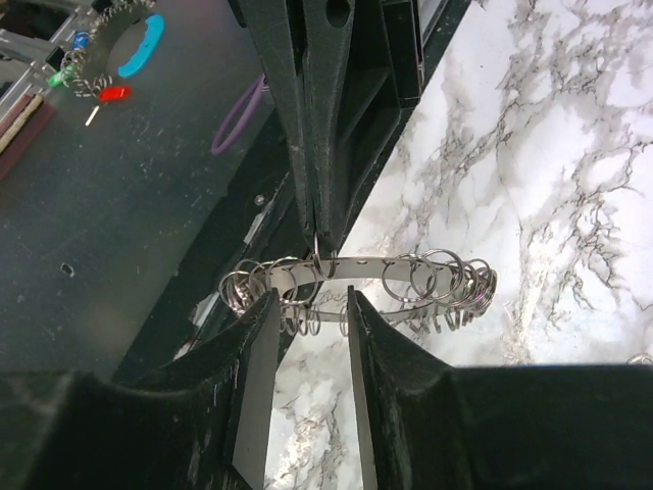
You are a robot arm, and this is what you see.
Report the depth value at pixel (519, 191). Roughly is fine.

Approximately 37 centimeters.

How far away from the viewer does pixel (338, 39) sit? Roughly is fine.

That's 13 centimeters.

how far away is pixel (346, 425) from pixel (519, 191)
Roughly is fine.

Roughly 26 centimeters in a straight line.

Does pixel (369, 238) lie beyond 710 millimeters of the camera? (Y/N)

N.

